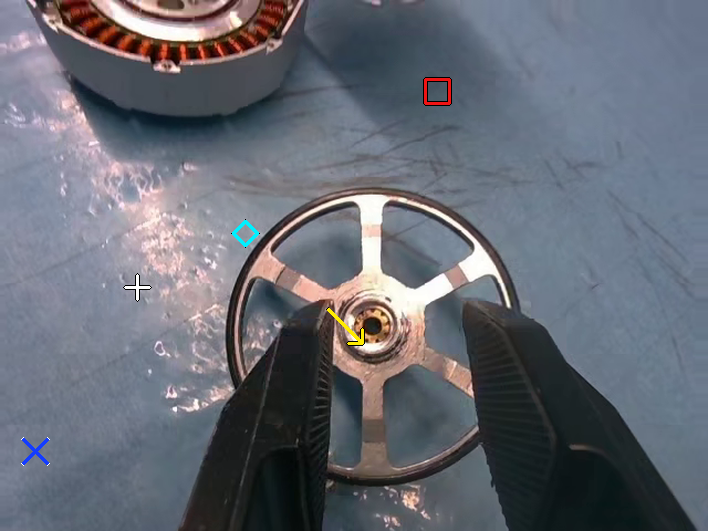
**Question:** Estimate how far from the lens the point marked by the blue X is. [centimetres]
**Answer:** 12.4 cm

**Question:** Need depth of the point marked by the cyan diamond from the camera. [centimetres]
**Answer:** 15.4 cm

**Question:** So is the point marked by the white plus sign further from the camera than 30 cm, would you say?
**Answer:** no

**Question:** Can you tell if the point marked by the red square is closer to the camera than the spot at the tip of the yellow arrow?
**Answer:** no

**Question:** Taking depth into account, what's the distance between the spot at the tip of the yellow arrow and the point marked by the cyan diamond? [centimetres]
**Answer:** 6.5 cm

